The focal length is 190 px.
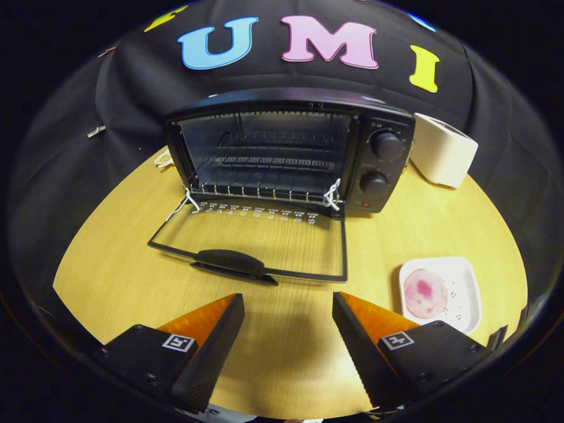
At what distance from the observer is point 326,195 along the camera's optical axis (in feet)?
0.837

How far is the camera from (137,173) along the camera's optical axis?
1.640 feet

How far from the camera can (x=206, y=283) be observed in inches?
8.97

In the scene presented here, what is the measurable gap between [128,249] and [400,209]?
52.5 cm

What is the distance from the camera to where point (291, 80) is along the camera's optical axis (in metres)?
0.564

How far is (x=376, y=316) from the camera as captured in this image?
92mm

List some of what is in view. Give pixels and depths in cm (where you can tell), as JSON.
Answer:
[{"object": "black handle", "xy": [231, 260], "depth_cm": 20.9}, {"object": "black toaster oven", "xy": [291, 147]}, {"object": "door hinges", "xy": [332, 197], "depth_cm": 26.3}, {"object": "white boxy appliance", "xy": [443, 150], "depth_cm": 30.3}, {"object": "round pink slice", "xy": [425, 292], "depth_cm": 18.4}, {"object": "small white square plate", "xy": [465, 276]}]

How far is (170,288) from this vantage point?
0.219 metres

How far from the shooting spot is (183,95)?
1.899 ft

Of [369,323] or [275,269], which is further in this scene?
[275,269]

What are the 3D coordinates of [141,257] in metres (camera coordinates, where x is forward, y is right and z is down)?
(0.259, -0.245, 0.087)

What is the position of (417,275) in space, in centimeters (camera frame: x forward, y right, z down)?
(20.6, 18.9, 10.1)

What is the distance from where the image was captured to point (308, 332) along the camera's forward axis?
173 millimetres

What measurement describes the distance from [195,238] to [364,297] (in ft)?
0.869

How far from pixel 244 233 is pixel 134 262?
8.38 inches

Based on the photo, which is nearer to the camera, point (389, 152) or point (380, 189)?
point (389, 152)

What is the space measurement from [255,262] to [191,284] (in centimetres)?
10.8
